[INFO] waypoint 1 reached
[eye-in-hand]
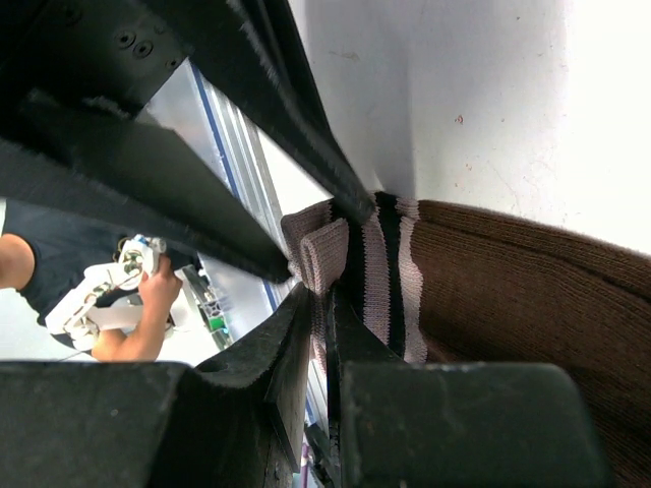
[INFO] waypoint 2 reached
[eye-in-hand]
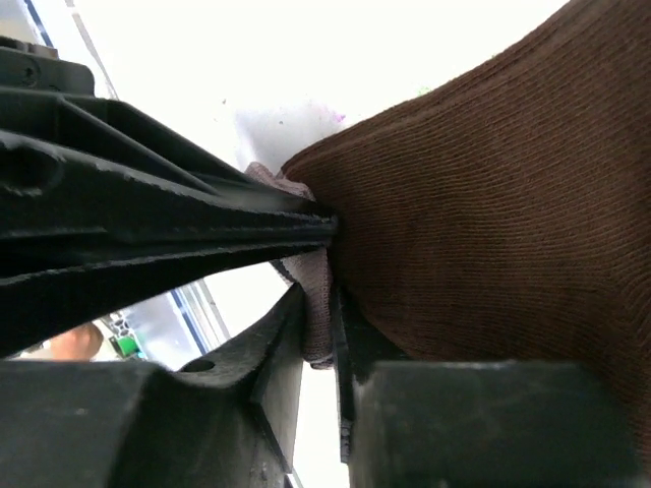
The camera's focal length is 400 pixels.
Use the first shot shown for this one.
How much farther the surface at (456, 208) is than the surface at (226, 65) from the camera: 0.03 m.
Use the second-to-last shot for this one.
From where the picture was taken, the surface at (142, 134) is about 0.11 m away.
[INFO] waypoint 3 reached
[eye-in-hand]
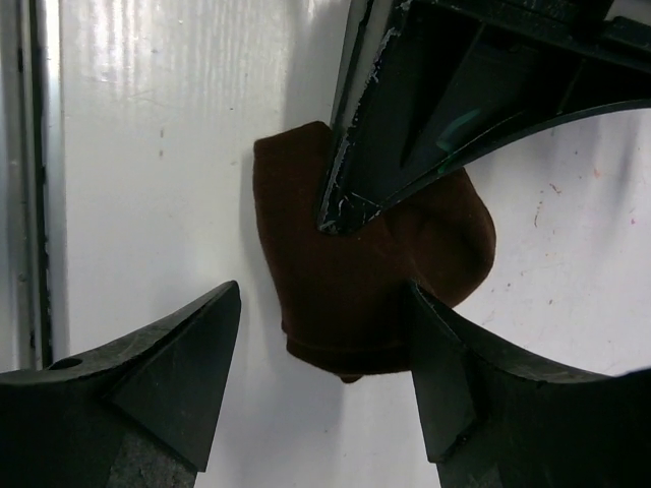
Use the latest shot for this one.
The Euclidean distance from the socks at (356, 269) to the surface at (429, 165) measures 0.05 m.
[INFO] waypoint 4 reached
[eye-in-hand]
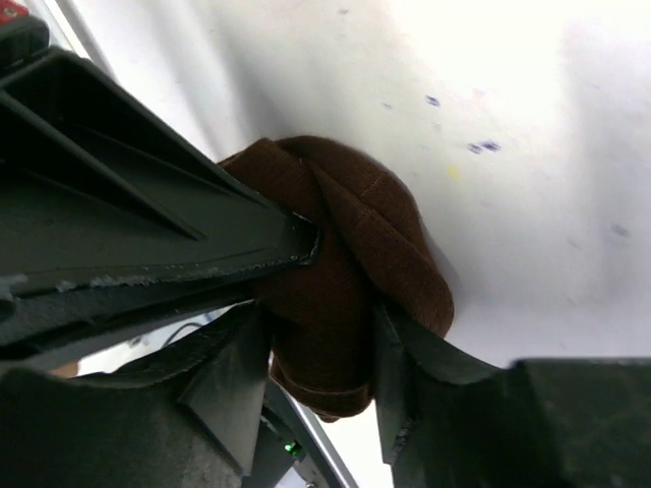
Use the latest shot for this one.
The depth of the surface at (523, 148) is 0.09 m.
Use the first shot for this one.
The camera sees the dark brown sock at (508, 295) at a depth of 0.10 m.
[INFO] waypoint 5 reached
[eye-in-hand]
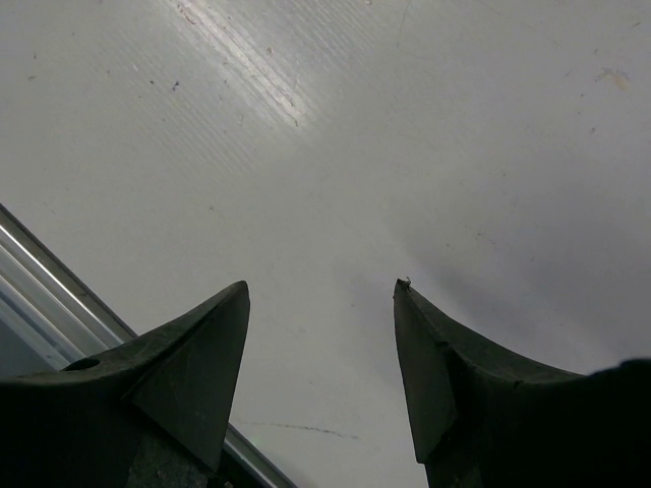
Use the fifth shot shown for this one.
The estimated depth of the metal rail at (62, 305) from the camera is 0.33 m.
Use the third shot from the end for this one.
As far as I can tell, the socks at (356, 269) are 0.15 m from the camera.
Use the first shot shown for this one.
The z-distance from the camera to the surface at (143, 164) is 0.11 m.
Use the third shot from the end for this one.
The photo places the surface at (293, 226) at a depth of 0.15 m.
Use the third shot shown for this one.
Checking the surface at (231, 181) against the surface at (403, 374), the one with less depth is the surface at (231, 181).
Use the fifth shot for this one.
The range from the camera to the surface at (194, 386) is 0.09 m.
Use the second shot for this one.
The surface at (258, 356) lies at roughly 0.08 m from the camera.
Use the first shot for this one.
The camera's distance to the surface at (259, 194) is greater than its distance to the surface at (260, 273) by 0.15 m.
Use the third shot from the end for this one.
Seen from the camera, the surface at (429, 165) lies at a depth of 0.13 m.
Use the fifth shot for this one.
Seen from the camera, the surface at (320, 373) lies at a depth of 0.28 m.
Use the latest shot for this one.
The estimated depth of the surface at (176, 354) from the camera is 0.08 m.
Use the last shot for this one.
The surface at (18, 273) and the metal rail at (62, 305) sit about 0.05 m from each other.
